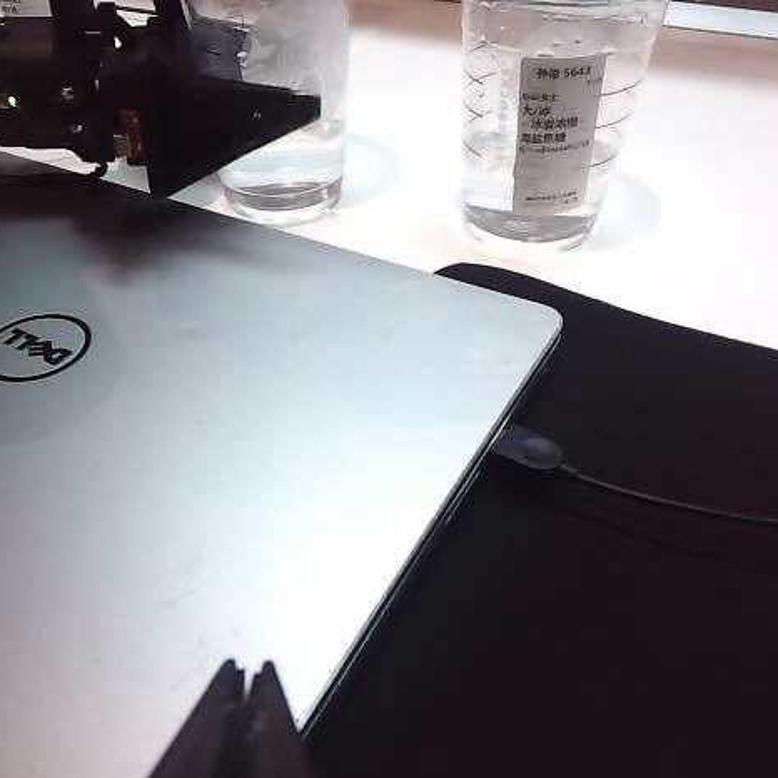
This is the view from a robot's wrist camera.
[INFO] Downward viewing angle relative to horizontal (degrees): 41°
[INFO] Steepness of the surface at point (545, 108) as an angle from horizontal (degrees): 87°
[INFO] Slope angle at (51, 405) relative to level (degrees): 1°
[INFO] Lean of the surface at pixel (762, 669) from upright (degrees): 90°
